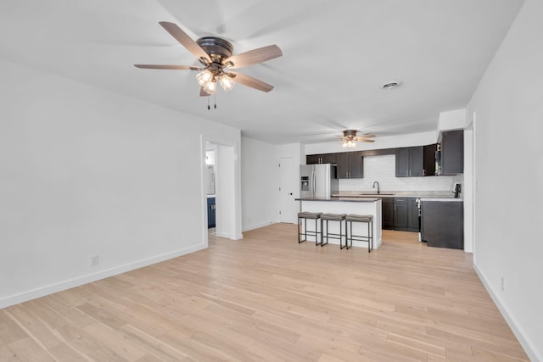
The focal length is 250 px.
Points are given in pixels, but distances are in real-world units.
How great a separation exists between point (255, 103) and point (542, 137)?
320 centimetres

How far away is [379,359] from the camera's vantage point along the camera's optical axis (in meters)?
1.77

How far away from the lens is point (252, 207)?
22.8 ft

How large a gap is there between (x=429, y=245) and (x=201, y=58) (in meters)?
5.01

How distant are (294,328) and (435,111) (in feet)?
14.0

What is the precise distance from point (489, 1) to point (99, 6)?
2.72 m

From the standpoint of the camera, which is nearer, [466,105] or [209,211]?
[466,105]

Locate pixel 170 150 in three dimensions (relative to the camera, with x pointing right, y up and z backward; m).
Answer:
(-1.71, 0.52, -4.23)

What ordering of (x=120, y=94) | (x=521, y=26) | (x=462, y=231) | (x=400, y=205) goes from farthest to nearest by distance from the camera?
(x=400, y=205)
(x=462, y=231)
(x=120, y=94)
(x=521, y=26)

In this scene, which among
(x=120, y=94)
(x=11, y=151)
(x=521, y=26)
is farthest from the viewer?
(x=120, y=94)

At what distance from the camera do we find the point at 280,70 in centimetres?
277

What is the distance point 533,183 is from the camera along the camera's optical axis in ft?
5.54

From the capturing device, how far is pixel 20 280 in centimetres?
266

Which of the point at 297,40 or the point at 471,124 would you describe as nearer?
the point at 297,40

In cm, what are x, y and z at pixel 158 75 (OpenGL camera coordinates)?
(-133, 124, -291)

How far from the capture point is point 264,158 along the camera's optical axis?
7.52 m

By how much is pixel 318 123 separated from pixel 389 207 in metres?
3.00

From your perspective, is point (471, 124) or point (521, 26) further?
point (471, 124)

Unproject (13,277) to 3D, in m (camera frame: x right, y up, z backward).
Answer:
(-2.71, -1.02, -2.62)

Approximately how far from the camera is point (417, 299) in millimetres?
2652

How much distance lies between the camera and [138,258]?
375 centimetres

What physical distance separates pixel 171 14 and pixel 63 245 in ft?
9.47

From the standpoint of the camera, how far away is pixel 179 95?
141 inches
